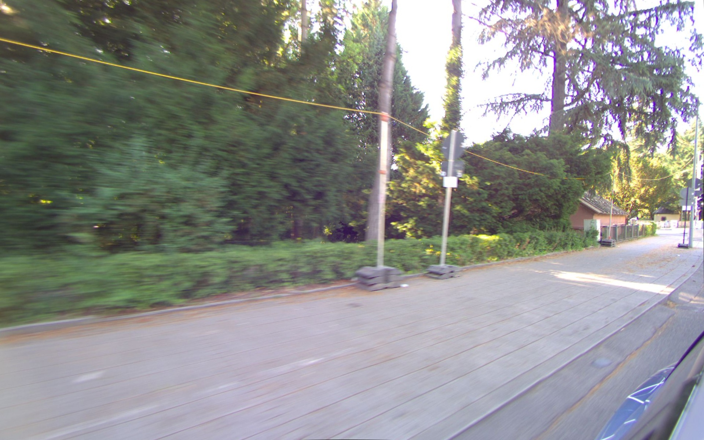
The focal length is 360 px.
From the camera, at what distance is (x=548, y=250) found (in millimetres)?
12134

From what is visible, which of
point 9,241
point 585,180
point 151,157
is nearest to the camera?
point 9,241

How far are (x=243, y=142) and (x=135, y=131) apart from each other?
1691mm

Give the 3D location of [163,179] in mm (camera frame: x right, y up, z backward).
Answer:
(-2720, 511, -5397)

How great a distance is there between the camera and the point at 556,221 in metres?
14.3

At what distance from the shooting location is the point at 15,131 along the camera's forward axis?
16.7 feet

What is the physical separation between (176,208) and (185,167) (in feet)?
2.22

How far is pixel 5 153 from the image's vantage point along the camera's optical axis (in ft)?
16.0

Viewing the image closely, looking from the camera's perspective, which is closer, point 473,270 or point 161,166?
point 161,166

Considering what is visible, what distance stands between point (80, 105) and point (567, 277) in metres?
9.59

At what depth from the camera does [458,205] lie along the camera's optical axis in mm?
11585

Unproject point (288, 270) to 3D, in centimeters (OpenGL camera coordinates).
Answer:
(-108, -96, -673)

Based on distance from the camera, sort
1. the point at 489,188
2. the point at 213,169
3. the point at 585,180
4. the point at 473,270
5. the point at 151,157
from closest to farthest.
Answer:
the point at 151,157 < the point at 213,169 < the point at 473,270 < the point at 489,188 < the point at 585,180

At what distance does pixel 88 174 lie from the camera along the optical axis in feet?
17.6

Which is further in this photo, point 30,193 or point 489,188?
point 489,188

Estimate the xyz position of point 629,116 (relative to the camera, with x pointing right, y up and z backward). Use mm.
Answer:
(15407, 5232, -19850)

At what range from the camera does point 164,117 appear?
5594 millimetres

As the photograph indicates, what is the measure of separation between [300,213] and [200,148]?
277 cm

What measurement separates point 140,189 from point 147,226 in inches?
24.2

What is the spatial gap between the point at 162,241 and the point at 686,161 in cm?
8167

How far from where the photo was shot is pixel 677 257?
12.6 meters

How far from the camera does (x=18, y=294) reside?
179 inches

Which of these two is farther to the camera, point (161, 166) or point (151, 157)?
point (151, 157)
